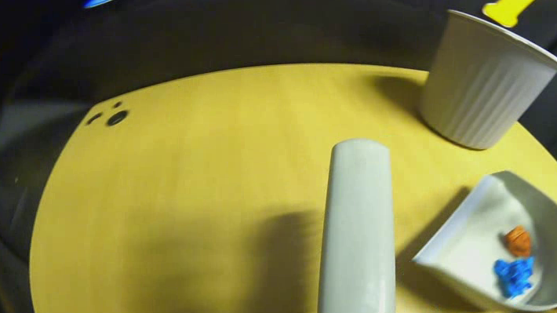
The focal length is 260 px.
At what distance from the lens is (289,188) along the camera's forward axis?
10.36 inches

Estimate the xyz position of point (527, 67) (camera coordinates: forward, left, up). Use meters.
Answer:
(0.174, -0.271, 0.152)

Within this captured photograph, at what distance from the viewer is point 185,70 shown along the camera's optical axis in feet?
1.53

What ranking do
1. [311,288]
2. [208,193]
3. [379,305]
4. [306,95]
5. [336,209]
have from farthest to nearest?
[306,95], [208,193], [311,288], [336,209], [379,305]

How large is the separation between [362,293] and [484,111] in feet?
1.06

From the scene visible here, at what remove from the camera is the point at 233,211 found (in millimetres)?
243

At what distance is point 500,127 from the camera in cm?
25.7

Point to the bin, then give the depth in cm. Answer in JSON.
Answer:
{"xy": [484, 91], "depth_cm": 23.6}

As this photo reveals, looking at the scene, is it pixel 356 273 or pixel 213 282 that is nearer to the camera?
pixel 356 273

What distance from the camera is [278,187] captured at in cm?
26.5

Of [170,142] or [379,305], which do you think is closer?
[379,305]

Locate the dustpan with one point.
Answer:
(479, 252)

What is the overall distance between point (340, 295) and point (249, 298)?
119 mm

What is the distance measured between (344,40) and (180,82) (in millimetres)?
340

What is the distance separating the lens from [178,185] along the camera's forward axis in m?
0.27

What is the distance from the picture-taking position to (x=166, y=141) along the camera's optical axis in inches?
13.09

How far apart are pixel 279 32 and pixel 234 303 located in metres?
0.49

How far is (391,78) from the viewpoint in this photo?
480mm

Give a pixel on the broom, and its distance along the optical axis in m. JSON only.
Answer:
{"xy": [357, 252], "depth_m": 0.102}

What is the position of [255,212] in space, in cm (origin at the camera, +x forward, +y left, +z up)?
(24.2, 2.4, -6.0)
